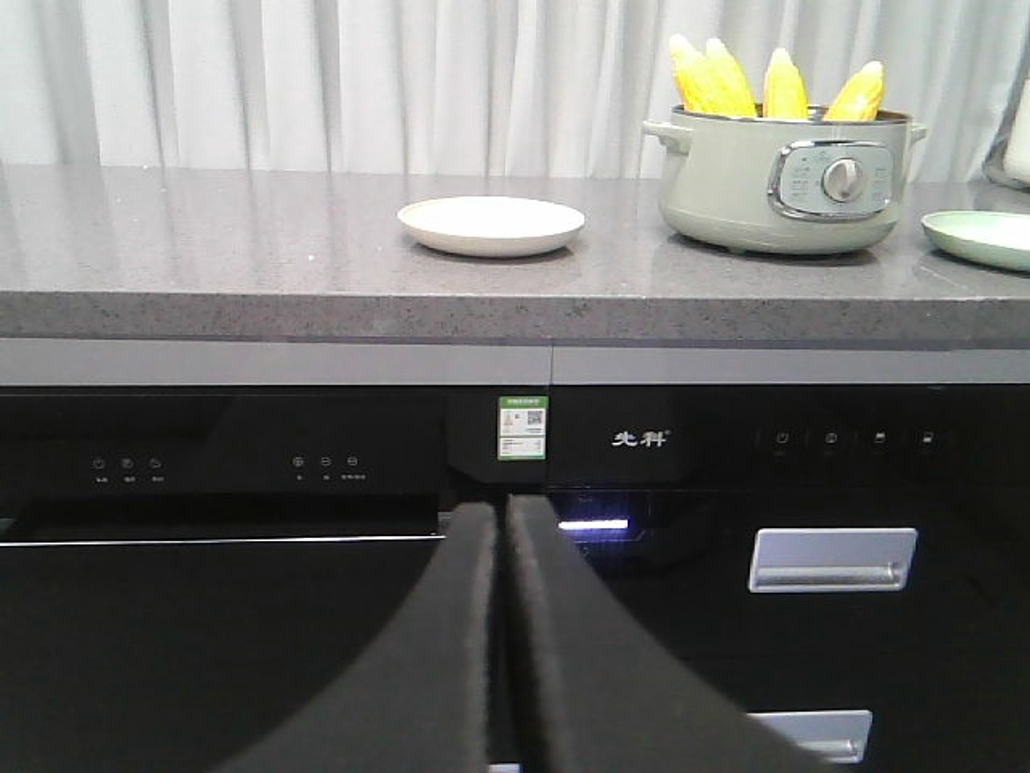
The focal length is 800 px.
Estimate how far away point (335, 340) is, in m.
0.690
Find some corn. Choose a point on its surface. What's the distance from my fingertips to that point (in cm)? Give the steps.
Where the fingertips would meet: pixel (499, 553), depth ≈ 12.0 cm
Corn: pixel (860, 97), depth ≈ 84.8 cm
Forward = object depth − fingertip depth = 84.8 − 12.0 = 72.8 cm
Right of the fingertips ≈ 38.0 cm
Down from the fingertips ≈ -29.9 cm
Total distance = √(forward² + right² + down²) = √(72.8² + 38.0² + (-29.9)²) = 87.4 cm
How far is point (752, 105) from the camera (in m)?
0.888
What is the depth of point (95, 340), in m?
0.682
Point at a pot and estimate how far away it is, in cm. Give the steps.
Location: (813, 186)
Opposite edges: (784, 119), (784, 252)
Span in pixels = 252 − 119 = 133 px
True span ≈ 12.3 cm
Depth = focal length × true span / span in pixels = 800 × 12.3 / 133 = 74.0 cm
